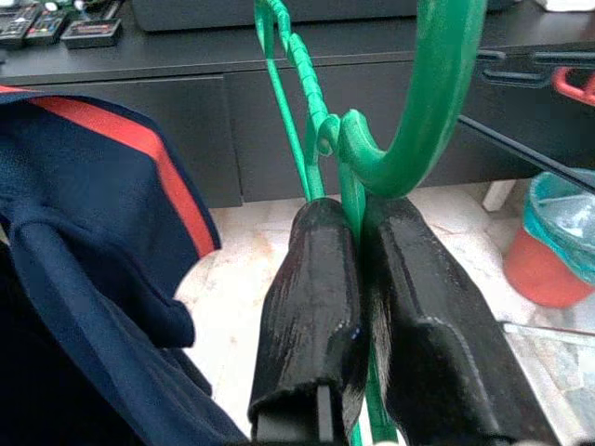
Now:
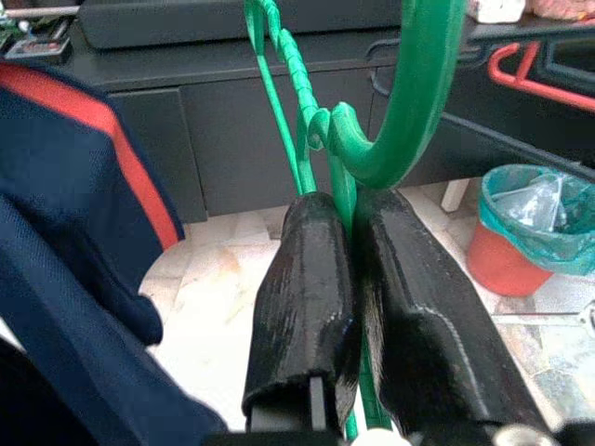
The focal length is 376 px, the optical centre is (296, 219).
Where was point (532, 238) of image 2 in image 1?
[579, 250]
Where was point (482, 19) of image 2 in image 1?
[550, 7]
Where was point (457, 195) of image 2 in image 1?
[501, 195]
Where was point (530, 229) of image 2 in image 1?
[578, 241]
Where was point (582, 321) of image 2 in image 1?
out of view
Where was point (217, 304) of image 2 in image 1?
[246, 286]
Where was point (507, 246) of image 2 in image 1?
[550, 256]
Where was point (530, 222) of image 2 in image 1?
[579, 233]
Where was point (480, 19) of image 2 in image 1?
[548, 8]
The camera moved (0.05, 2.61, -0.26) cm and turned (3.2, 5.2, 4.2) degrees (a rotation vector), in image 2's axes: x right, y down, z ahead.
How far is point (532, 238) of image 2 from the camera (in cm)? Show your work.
In image 1: (579, 250)
Lens distortion: small
With the camera's turn undone = (579, 250) rotated by (-3.2, -5.2, -4.2) degrees = (532, 250)
Disparity in y = 250 - 238 = 12 px
Pixels from centre = 250 - 219 = 31 px
Depth = (focal length * move down - pixels from centre * move ahead) / disparity = (376 * 2.61 - 31 * (-0.26)) / 12 = (981.36 - (-8.06)) / 12 = 989.42 / 12 = 82.5 cm
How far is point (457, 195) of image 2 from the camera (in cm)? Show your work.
In image 1: (501, 195)
Lens distortion: small
With the camera's turn undone = (501, 195) rotated by (-3.2, -5.2, -4.2) degrees = (457, 204)
Disparity in y = 204 - 195 = 9 px, too small to triangulate
Depth ~ 117.5 cm
